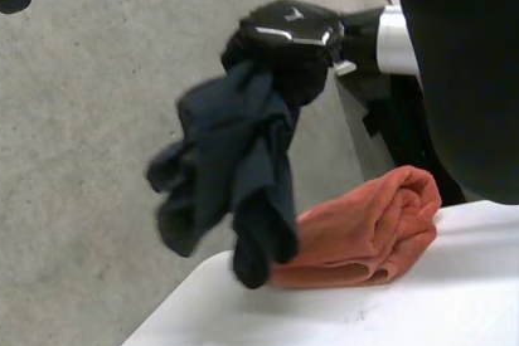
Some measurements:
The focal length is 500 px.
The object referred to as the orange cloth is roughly 25 cm long.
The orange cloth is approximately 12 cm in width.
